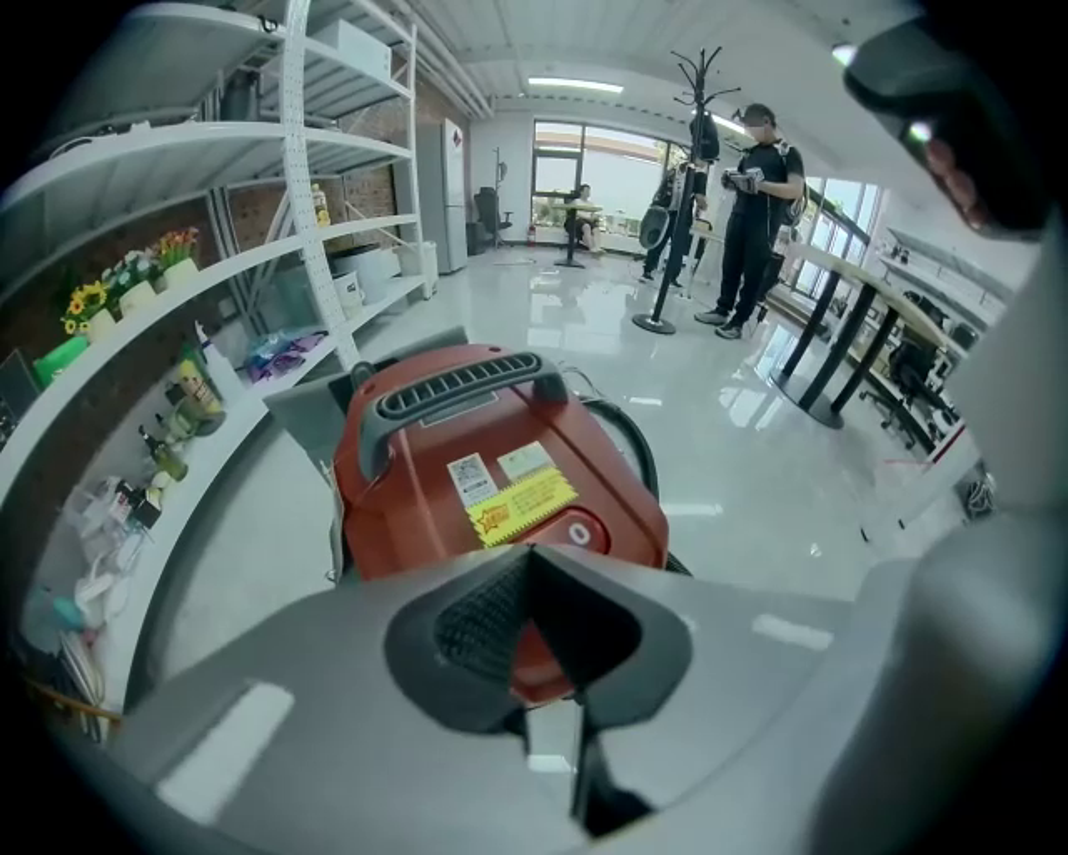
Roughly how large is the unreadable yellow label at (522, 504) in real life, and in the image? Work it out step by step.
Physical size ≈ 5.3 cm
Edge pixels: (477, 529), (567, 482)
Size in pixels = sqrt((567 - 477)^2 + (529 - 482)^2) = 102 px
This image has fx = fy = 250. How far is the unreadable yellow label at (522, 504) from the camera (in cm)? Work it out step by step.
Distance = focal length * physical size / size in pixels = 250 * 5.3 / 102 = 13.0 cm
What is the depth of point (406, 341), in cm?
111.8
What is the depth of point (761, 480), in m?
0.611
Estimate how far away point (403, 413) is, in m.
0.119
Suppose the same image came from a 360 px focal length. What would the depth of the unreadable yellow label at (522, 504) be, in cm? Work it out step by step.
Distance = focal length * physical size / size in pixels = 360 * 5.3 / 102 = 18.7 cm
